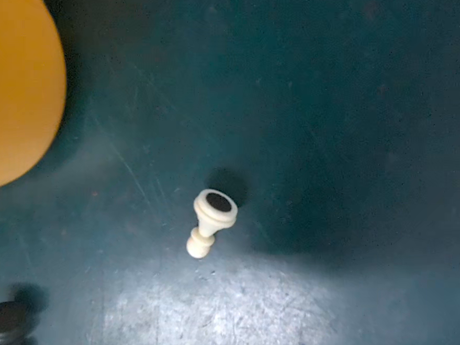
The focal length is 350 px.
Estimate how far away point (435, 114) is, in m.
0.122
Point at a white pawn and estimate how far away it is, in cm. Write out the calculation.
Position in the image: (213, 207)
Opposite edges: (207, 253), (218, 191)
Apparent size = √((218 - 207)² + (253 - 191)²) = 63 px
Real size ≈ 2.5 cm
Distance from the camera = focal length · real size / apparent size = 350 · 2.5 / 63 = 13.9 cm
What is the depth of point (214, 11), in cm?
12.4
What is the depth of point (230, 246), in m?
0.141
